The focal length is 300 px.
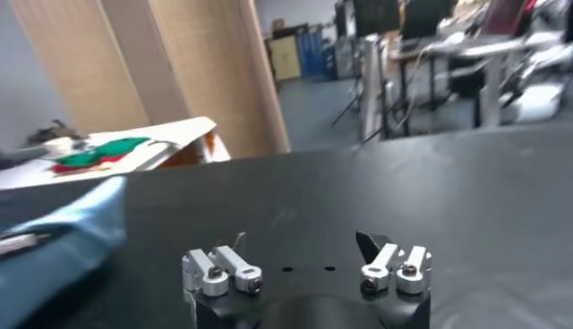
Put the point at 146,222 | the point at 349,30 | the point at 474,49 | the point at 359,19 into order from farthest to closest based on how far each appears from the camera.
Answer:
the point at 349,30
the point at 359,19
the point at 474,49
the point at 146,222

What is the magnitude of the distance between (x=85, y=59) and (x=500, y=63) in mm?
2481

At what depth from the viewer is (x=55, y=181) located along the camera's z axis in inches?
34.69

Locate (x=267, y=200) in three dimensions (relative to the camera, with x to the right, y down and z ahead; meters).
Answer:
(-0.035, 0.051, 0.488)

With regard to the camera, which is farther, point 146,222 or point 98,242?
point 146,222

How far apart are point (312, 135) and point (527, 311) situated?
3.150 m

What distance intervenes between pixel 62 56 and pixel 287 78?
4.987m

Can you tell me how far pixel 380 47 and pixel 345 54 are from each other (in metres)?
3.701

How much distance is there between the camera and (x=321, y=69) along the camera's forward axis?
6280 mm

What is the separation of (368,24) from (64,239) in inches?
84.36

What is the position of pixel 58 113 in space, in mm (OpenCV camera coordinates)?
(-2872, -707, 3647)

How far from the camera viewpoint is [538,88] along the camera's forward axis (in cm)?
236.6

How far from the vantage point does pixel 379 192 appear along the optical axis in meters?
0.433

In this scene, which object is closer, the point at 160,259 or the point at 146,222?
the point at 160,259

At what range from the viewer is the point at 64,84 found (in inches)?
79.28

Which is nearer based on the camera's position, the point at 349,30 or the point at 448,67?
the point at 349,30

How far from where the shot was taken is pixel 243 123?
2060mm

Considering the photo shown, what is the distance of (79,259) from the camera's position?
306mm

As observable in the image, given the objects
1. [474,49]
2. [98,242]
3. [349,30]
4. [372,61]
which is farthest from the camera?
[349,30]

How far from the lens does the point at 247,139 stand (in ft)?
6.920

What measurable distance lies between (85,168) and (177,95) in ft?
3.652

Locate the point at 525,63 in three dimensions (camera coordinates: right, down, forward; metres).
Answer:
(1.269, -0.565, 1.558)

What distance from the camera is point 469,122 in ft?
8.849
